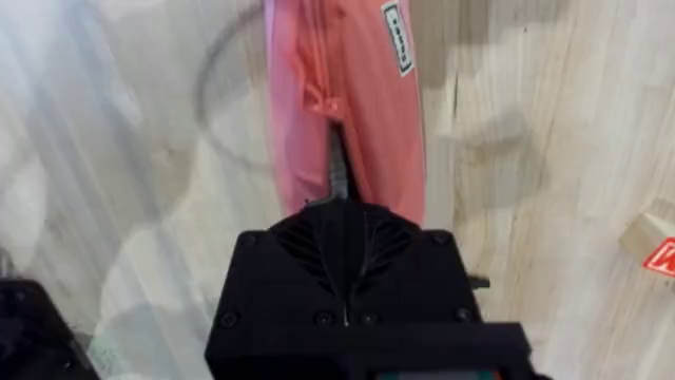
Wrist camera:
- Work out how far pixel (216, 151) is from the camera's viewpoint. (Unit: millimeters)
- approx. 290 millimeters
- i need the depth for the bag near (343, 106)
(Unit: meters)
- approx. 0.167 meters
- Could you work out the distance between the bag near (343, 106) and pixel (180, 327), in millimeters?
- approx. 322 millimeters
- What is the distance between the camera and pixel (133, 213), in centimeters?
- approx. 32.2 centimeters
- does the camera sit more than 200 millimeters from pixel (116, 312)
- yes
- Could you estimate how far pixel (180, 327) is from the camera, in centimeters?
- approx. 38.3 centimeters
